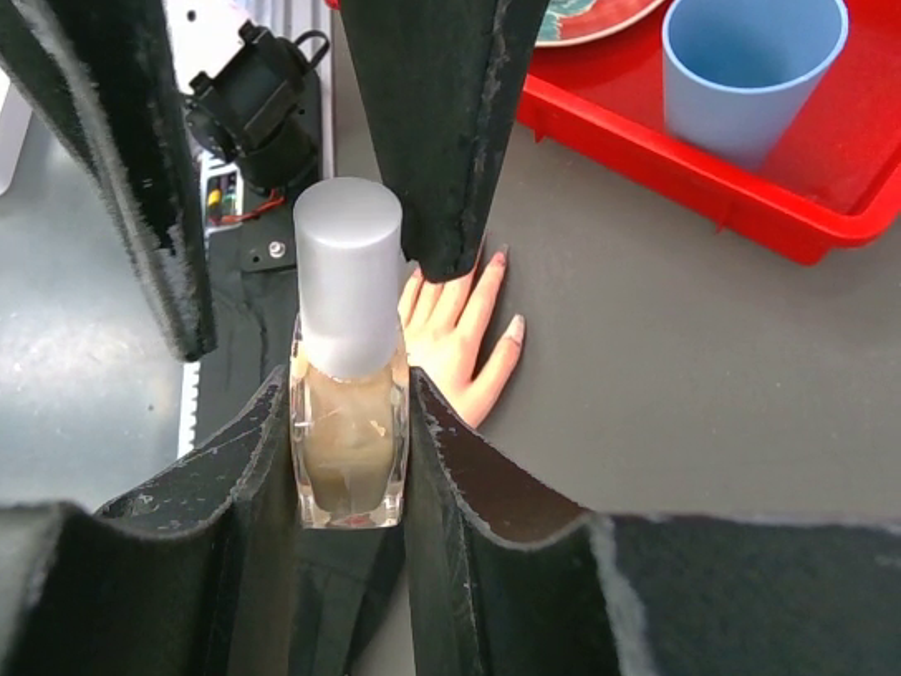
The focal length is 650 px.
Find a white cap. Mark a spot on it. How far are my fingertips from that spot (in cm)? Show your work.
Where the fingertips would meet: pixel (354, 382), depth ≈ 14.9 cm
White cap: pixel (346, 217), depth ≈ 9.1 cm
Forward = object depth - fingertip depth = 9.1 - 14.9 = -5.8 cm
Right of the fingertips ≈ 0.0 cm
Down from the fingertips ≈ -3.1 cm
Distance = √(forward² + right² + down²) = √((-5.8)² + 0.0² + (-3.1)²) = 6.6 cm
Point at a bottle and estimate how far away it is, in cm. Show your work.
Position in the image: (350, 358)
Opposite edges: (292, 352), (404, 352)
Size in the image = 404 - 292 = 112 px
True size ≈ 1.9 cm
Depth = focal length × true size / size in the image = 650 × 1.9 / 112 = 11.0 cm
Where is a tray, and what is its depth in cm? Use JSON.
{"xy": [847, 156], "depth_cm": 43.3}
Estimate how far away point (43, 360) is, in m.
0.560
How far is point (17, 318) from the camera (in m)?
0.586
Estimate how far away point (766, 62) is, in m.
0.386
